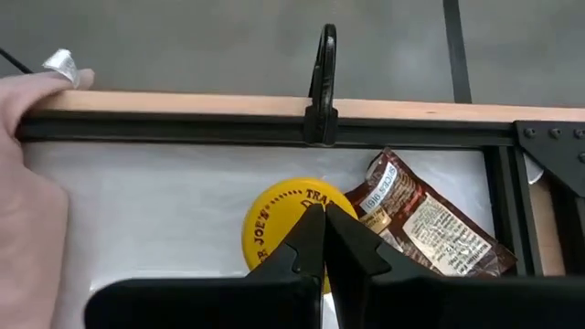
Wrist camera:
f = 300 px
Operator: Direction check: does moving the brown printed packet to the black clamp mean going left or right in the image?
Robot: left
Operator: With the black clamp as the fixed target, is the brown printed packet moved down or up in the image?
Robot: up
